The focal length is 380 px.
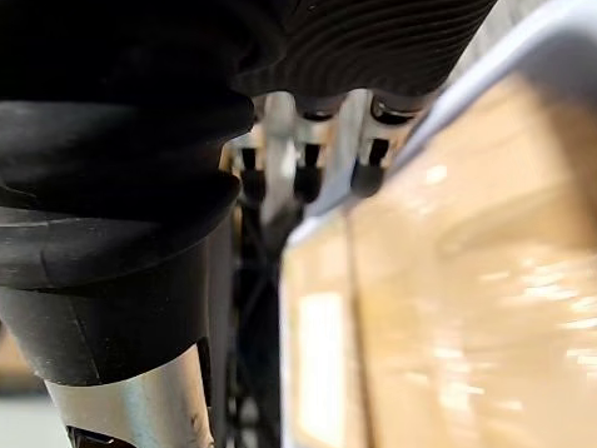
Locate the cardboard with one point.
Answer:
(467, 313)

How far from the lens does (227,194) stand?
6.7 centimetres

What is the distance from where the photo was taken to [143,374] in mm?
76

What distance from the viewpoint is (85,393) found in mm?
73

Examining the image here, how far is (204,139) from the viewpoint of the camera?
5.9cm

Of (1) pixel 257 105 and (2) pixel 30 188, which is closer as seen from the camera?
(2) pixel 30 188

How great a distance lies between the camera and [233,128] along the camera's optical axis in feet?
0.212

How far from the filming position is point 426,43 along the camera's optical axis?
0.087 meters

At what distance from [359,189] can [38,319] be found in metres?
0.128

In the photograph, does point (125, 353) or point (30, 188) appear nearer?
point (30, 188)

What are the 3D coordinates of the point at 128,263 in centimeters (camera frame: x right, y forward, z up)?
(-2.7, 5.8, -0.6)

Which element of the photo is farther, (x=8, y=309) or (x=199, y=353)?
(x=199, y=353)

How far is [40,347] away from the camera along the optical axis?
6.6 centimetres

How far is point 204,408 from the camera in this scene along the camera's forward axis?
100 millimetres

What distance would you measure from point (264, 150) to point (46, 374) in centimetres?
11.7

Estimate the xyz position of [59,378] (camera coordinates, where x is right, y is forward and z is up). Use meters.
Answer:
(-0.049, 0.070, -0.032)

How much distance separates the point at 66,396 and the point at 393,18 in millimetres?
102
